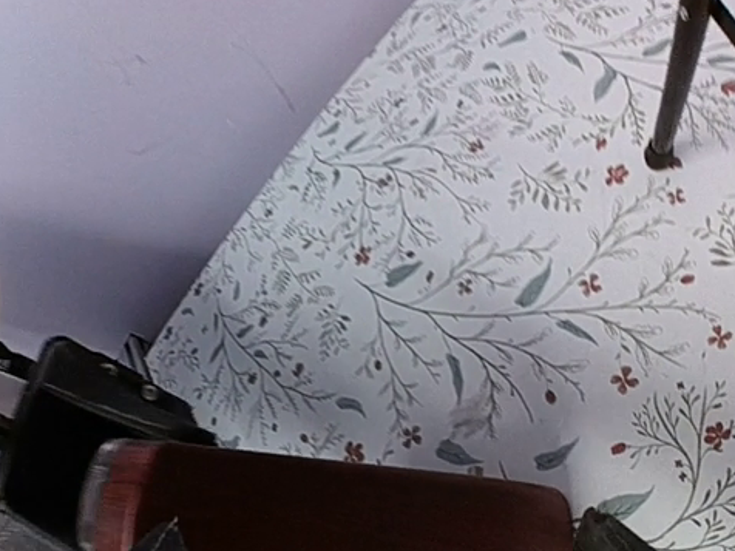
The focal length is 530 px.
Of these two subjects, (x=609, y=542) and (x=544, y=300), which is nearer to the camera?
(x=609, y=542)

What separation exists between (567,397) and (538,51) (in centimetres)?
30.4

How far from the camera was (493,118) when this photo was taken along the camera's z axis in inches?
16.12

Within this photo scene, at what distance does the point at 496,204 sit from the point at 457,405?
0.474 feet

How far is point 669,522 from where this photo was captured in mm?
196

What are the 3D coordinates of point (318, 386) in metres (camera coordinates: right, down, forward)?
(-0.036, 0.083, 0.386)

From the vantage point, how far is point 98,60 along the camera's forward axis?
51.7cm

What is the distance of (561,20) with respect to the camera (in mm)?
416

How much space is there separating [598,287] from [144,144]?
531 millimetres

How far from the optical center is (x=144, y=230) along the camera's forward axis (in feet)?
2.049

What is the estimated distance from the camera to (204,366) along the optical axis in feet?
1.642

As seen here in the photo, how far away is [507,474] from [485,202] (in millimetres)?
192

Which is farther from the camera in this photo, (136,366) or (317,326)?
(136,366)

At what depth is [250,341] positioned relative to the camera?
1.544ft

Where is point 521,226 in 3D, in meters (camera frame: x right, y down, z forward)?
(0.102, -0.033, 0.339)

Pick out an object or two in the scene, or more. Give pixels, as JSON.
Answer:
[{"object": "metronome", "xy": [343, 547]}]

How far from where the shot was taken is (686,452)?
0.677 feet

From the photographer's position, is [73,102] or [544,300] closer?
[544,300]
